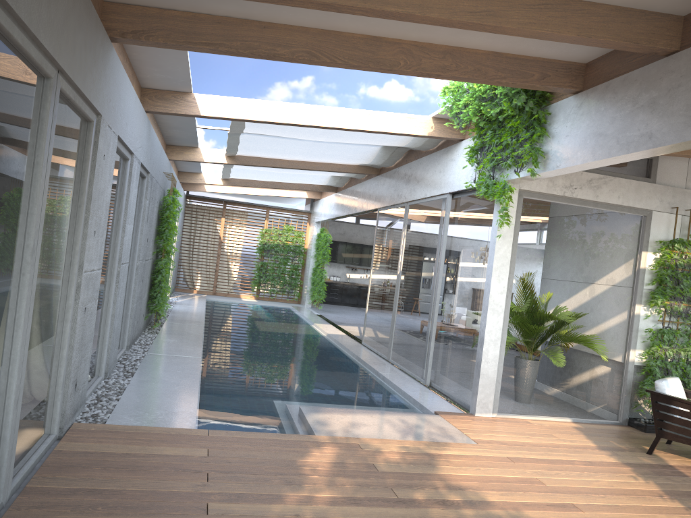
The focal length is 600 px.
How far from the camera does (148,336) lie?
9717mm

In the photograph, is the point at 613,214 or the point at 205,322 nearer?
the point at 613,214

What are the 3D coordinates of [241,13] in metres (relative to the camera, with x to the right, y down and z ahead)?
(-0.83, -1.95, 4.76)

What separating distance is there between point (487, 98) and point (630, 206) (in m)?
2.36

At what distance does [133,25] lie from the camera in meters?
4.68

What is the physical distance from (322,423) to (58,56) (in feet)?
12.9

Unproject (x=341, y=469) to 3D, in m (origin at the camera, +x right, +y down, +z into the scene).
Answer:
(-0.03, 1.61, 4.56)

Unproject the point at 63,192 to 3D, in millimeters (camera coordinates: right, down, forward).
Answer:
(-1894, -447, 4023)

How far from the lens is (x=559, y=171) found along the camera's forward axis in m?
5.88

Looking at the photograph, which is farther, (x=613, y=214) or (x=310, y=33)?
(x=613, y=214)

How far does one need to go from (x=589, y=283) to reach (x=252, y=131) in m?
5.08

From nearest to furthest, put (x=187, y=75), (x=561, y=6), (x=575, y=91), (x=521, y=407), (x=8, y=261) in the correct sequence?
(x=8, y=261) < (x=561, y=6) < (x=575, y=91) < (x=187, y=75) < (x=521, y=407)

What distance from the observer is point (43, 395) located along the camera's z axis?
4.14m

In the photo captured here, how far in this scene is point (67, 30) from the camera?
3379mm

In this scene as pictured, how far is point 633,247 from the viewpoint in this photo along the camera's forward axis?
7.32m

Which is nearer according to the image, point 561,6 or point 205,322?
point 561,6

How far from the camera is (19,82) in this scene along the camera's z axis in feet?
9.57

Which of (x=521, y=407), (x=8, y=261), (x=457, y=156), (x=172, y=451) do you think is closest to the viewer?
(x=8, y=261)

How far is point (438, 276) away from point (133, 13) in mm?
5255

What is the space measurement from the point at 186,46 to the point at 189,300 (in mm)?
12464

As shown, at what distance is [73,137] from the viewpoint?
13.4ft

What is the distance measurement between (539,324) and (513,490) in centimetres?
288

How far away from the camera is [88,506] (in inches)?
136
